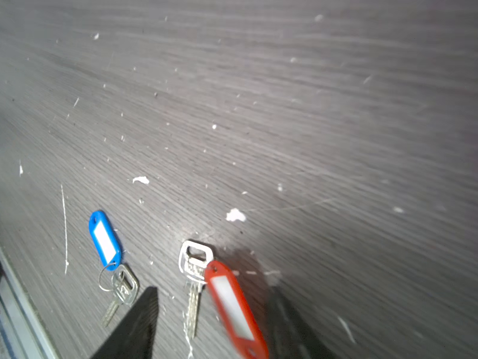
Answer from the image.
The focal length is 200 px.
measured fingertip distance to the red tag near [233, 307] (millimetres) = 18
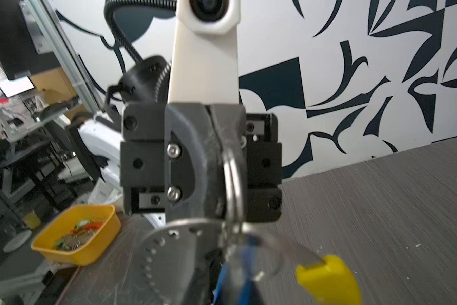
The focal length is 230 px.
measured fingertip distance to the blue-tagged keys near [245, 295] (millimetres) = 28
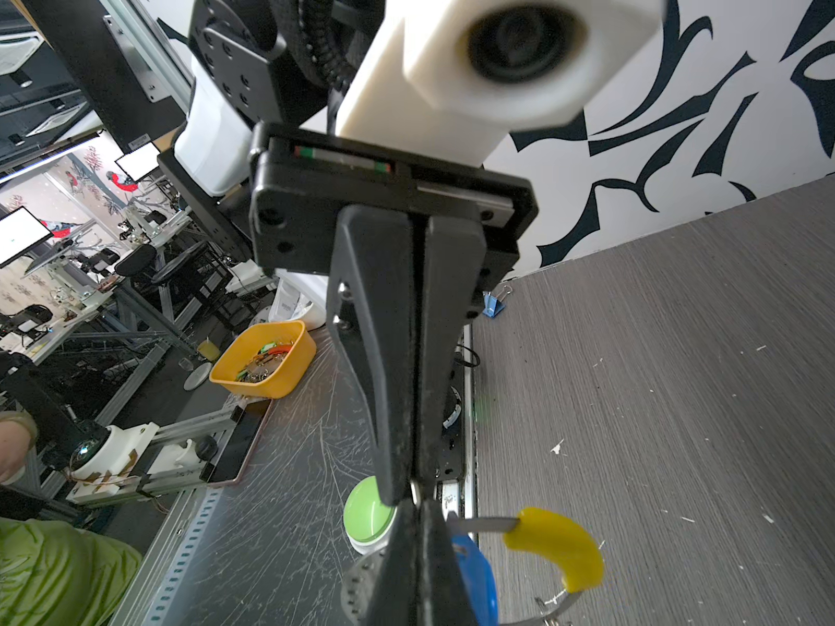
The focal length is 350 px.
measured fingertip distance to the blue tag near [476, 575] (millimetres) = 29
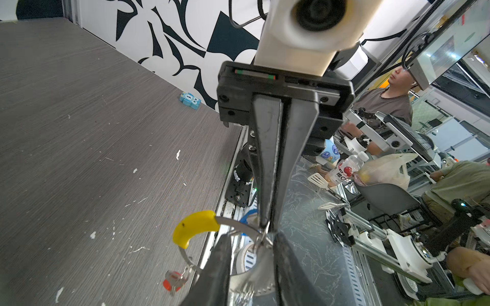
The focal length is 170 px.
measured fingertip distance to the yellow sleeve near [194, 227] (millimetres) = 41
